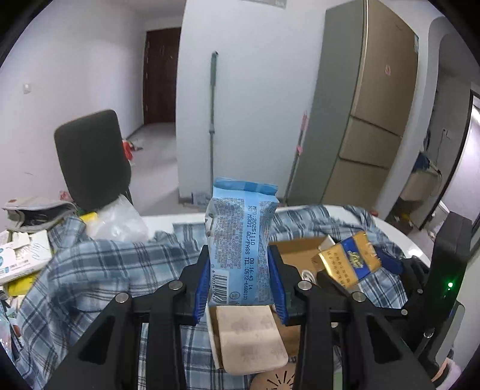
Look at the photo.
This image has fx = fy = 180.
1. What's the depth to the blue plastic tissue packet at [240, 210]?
Roughly 4.2 inches from the viewpoint.
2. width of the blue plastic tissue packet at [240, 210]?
The blue plastic tissue packet at [240, 210]: about 1.4 inches.
